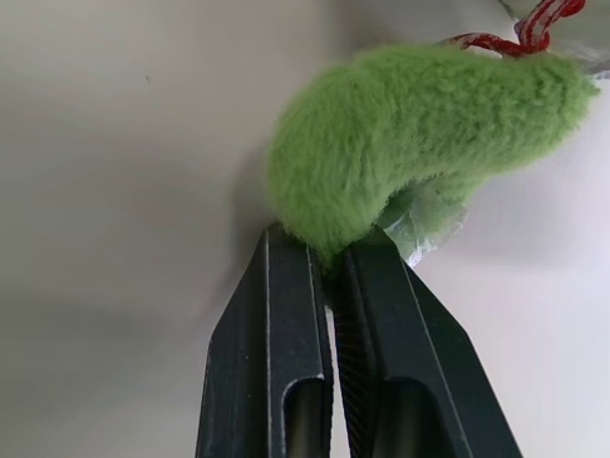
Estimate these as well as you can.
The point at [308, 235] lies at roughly 0.07 m from the camera.
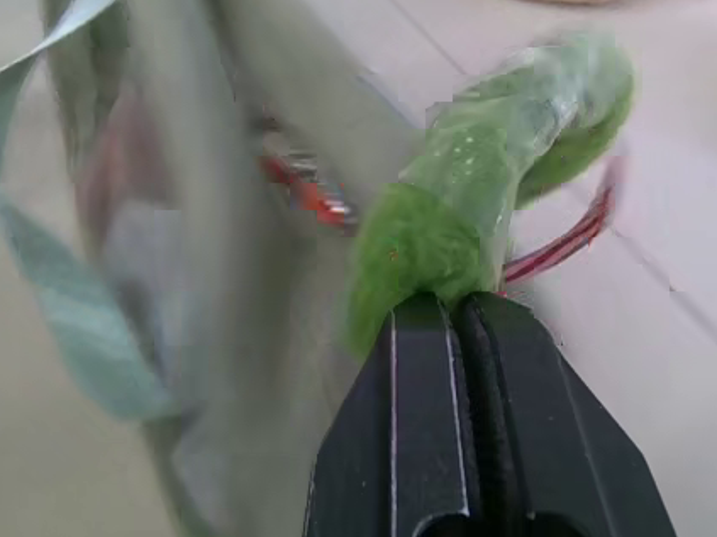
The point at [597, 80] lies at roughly 0.12 m from the camera.
